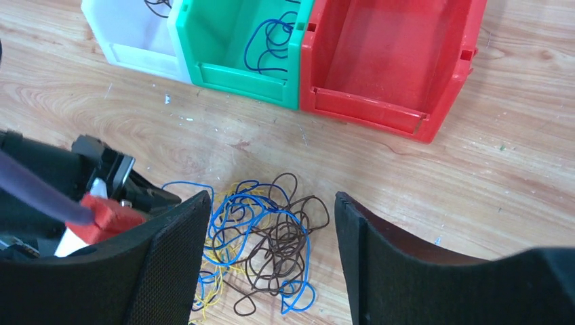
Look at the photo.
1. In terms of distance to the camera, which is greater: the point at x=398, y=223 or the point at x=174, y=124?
The point at x=174, y=124
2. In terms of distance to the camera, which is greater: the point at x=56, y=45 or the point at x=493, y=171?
The point at x=56, y=45
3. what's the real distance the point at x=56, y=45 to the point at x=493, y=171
56.4 cm
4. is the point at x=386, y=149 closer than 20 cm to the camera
No
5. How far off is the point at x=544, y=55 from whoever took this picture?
25.3 cm
